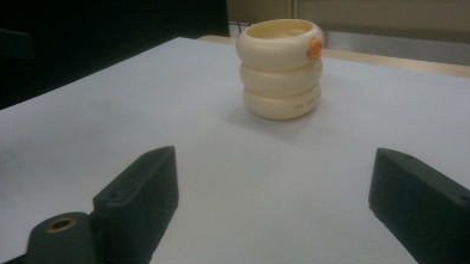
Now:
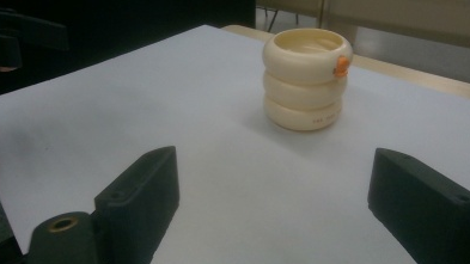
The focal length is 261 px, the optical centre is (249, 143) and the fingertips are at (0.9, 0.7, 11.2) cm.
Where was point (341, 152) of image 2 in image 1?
[326, 135]
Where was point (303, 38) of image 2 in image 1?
[275, 29]
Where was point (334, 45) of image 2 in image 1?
[305, 31]
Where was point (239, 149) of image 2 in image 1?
[224, 144]
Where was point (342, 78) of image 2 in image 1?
[317, 62]
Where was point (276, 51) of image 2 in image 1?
[250, 41]
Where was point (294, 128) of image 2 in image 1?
[276, 117]
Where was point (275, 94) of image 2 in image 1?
[254, 85]
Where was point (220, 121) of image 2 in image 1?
[202, 120]
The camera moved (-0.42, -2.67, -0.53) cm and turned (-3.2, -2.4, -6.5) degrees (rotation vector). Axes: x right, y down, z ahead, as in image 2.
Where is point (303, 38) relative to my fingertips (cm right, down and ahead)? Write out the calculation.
Match in image 1: (275, 29)
Lens distortion: small
Without the rotation = (275, 29) rotated by (3.2, 2.4, 6.5) degrees = (301, 15)
Parallax in y = 15 - 38 = -23 px
Pixels from centre = 15 - 143 = -128 px
Depth = (focal length · move down - pixels from centre · move ahead) / parallax = (261 · (-2.67) - (-128) · (-0.53)) / (-23) = (-696.87 - 67.84) / (-23) = -764.71 / (-23) = 33.2 cm
Right of the camera = (x - centre x) · depth / focal length = (303 - 249) · 33.2 / 261 = 6.9 cm
Down from the camera = (y - centre y) · depth / focal length = (38 - 143) · 33.2 / 261 = -13.4 cm
Offset = (right, down, depth) - fingertips = (6.9, -13.4, 33.2) - (0.9, 0.7, 11.2) = (6.0, -14.1, 22.0) cm
Is that point where the fingertips would close? no
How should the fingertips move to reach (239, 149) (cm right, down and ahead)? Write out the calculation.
Match in image 1: (224, 144)
Lens distortion: small
Without the rotation = (224, 144) rotated by (3.2, 2.4, 6.5) degrees = (236, 127)
Parallax in y = 127 - 149 = -22 px
Pixels from centre = 127 - 143 = -16 px
Depth = (focal length · move down - pixels from centre · move ahead) / parallax = (261 · (-2.67) - (-16) · (-0.53)) / (-22) = (-696.87 - 8.48) / (-22) = -705.35 / (-22) = 32.1 cm
Right of the camera = (x - centre x) · depth / focal length = (239 - 249) · 32.1 / 261 = -1.2 cm
Down from the camera = (y - centre y) · depth / focal length = (149 - 143) · 32.1 / 261 = 0.7 cm
Offset = (right, down, depth) - fingertips = (-1.2, 0.7, 32.1) - (0.9, 0.7, 11.2) = (-2.1, 0.0, 20.9) cm
Is that point where the fingertips would close? no
